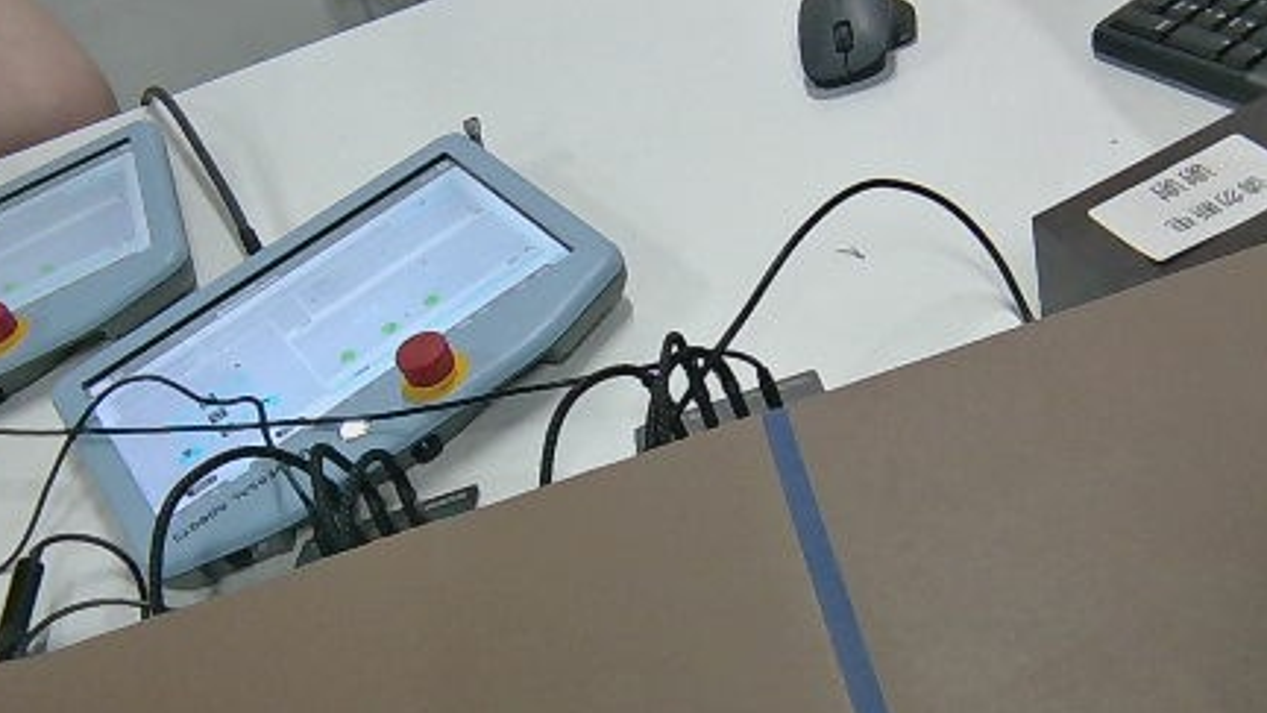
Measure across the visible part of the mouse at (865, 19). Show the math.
Physical span: about 7.7 cm
Opposite edges: (798, 37), (912, 8)
Apparent span = sqrt((912 - 798)^2 + (37 - 8)^2) = 118 px
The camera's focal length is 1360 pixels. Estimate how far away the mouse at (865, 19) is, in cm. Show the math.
Distance from the camera = focal length * physical span / apparent span = 1360 * 7.7 / 118 = 88.7 cm
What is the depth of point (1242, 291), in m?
0.488
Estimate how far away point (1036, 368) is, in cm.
49.1
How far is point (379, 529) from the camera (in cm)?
62.5
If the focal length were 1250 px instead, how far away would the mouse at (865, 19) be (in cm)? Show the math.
Distance from the camera = focal length * physical span / apparent span = 1250 * 7.7 / 118 = 81.6 cm
